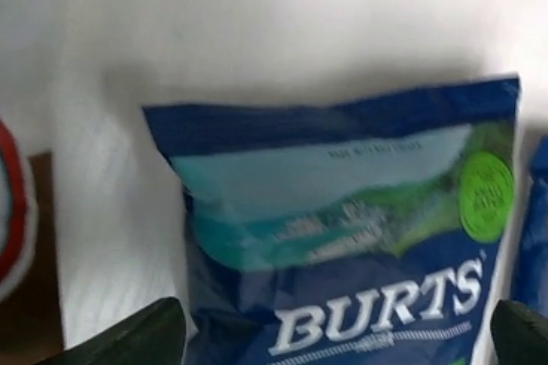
The approach depth from the fingertips to the bag at (344, 225) is about 0.029 metres.
